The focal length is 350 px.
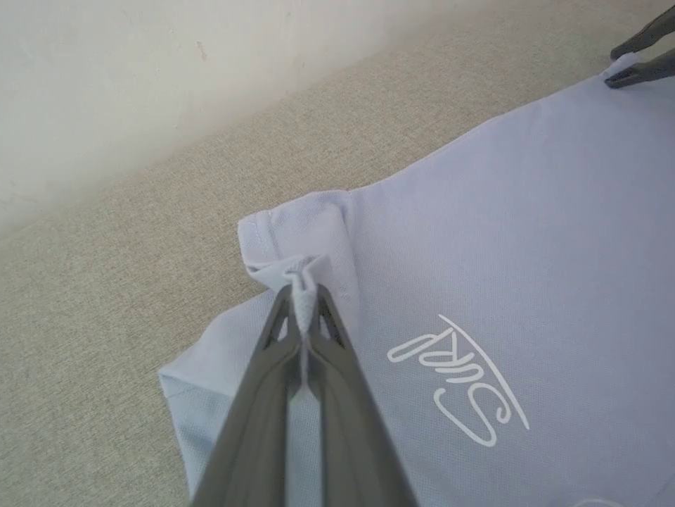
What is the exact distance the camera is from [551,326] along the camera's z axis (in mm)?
181

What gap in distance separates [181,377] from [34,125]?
303mm

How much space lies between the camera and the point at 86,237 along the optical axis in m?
0.233

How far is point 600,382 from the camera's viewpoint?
6.62 inches

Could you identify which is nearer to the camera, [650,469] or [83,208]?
[650,469]

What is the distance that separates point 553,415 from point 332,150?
0.664ft

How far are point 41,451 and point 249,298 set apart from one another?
0.423 ft

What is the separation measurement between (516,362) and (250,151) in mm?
221

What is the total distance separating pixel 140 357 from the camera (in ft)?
0.604

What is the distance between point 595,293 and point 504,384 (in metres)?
0.074

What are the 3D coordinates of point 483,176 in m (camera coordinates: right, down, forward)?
(0.094, -0.050, 0.229)

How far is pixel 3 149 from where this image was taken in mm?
296

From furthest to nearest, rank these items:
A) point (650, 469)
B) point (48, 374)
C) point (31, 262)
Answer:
1. point (31, 262)
2. point (48, 374)
3. point (650, 469)

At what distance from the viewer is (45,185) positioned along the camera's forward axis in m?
0.344

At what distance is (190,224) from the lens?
22.8cm

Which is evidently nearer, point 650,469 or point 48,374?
point 650,469

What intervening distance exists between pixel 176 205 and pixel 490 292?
0.209m

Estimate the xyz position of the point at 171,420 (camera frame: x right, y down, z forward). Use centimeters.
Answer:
(-8.3, 8.3, 16.8)

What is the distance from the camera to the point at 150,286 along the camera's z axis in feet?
0.674

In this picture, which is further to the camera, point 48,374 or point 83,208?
point 83,208

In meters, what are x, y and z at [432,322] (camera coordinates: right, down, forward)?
(0.048, 0.036, 0.184)

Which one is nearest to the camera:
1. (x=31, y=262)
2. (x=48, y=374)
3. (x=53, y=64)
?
(x=48, y=374)

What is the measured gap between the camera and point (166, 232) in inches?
8.95
